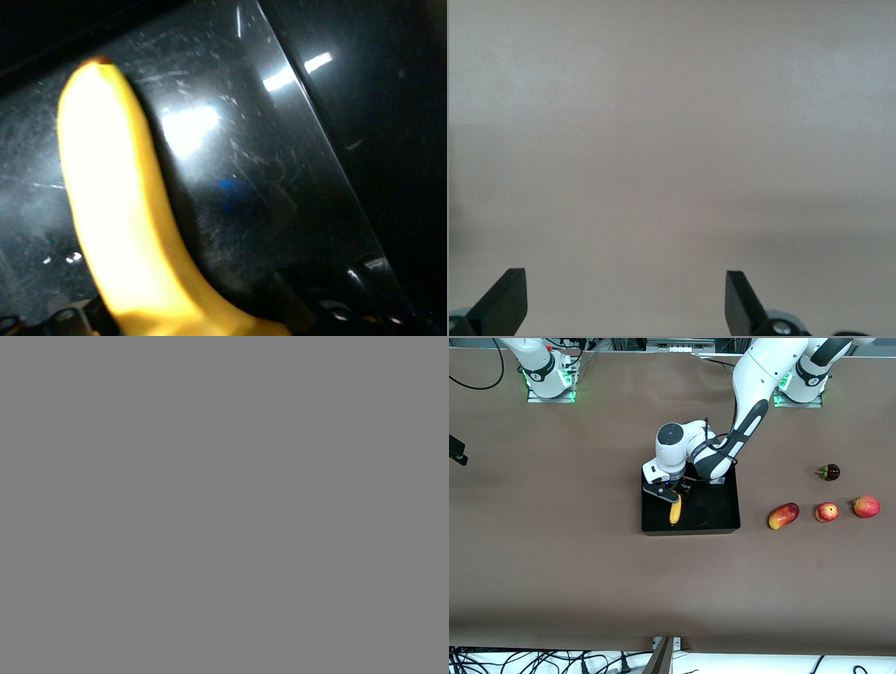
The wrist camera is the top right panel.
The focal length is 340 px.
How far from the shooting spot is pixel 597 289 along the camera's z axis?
0.60m

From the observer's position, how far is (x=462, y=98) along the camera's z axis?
55.0cm

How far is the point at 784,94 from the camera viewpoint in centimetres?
57.3

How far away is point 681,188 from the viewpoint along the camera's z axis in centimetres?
58.6

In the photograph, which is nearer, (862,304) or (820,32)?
(820,32)

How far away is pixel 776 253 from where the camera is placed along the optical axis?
0.61m

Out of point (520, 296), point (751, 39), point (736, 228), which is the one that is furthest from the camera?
point (736, 228)

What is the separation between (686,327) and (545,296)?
257 mm

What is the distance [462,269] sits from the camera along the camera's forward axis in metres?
0.59

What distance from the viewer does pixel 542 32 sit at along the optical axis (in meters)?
0.54

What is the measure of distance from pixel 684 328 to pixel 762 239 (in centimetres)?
21.4

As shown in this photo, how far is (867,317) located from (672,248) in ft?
1.21

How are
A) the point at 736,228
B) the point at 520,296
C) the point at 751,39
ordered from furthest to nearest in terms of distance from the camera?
1. the point at 736,228
2. the point at 751,39
3. the point at 520,296

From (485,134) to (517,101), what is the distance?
0.263ft

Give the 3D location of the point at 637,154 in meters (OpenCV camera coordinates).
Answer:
(-0.061, -0.023, 0.575)

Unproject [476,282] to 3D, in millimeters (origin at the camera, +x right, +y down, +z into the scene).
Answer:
(-351, 206, 591)

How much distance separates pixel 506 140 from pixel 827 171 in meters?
0.55

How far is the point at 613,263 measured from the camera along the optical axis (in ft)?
1.96

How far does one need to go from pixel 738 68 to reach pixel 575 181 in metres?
0.34

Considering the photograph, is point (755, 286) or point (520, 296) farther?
point (755, 286)

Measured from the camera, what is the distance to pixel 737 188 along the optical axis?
23.23 inches

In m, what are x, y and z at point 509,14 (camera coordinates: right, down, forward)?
(-0.272, -0.255, 0.536)
